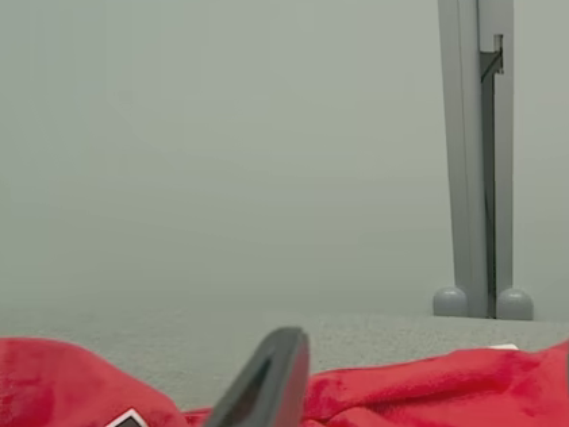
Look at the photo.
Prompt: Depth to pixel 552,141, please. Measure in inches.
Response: 23.6 in

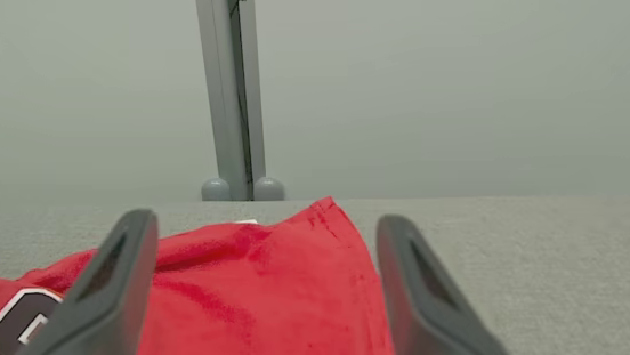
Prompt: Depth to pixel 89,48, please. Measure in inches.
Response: 25.6 in

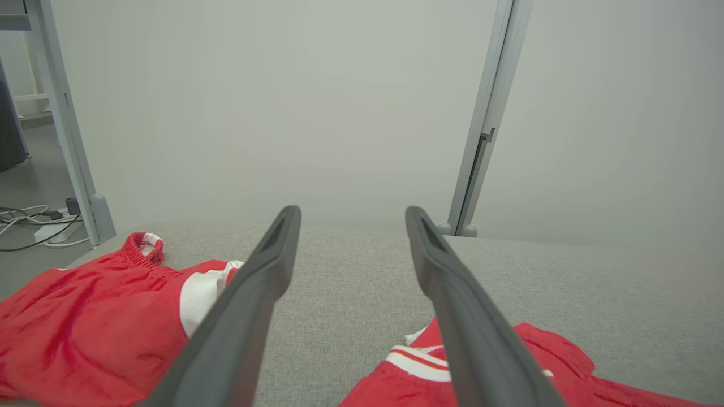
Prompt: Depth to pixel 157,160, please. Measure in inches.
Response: 27.5 in

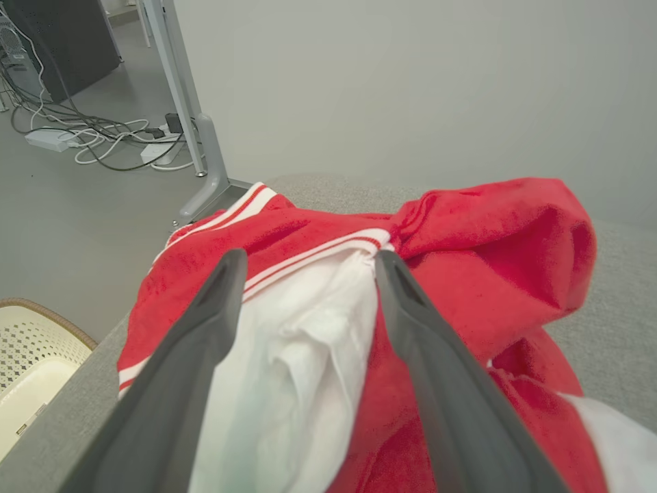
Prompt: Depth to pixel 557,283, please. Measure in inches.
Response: 4.7 in

